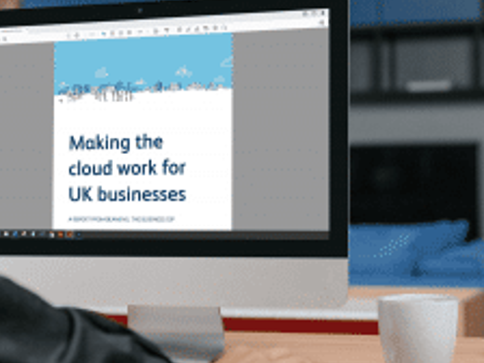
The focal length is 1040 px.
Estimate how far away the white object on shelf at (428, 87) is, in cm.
610.9
